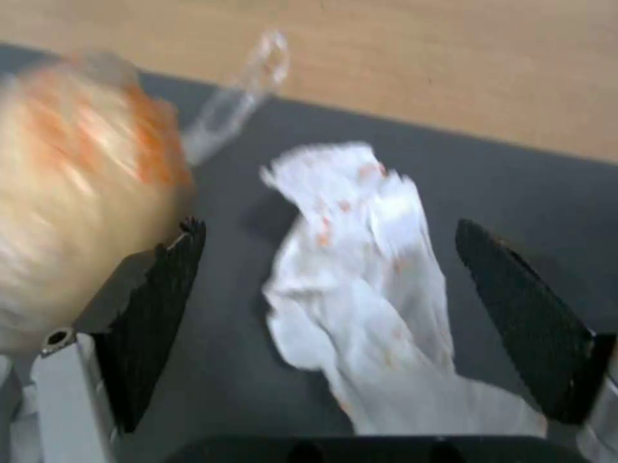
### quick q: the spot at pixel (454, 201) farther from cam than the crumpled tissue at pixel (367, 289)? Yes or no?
Yes

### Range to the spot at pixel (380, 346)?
Approx. 4.2 inches

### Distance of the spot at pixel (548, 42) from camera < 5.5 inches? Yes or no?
No

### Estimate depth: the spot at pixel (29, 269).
Approx. 3.7 inches

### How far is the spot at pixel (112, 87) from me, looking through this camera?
Approx. 4.6 inches

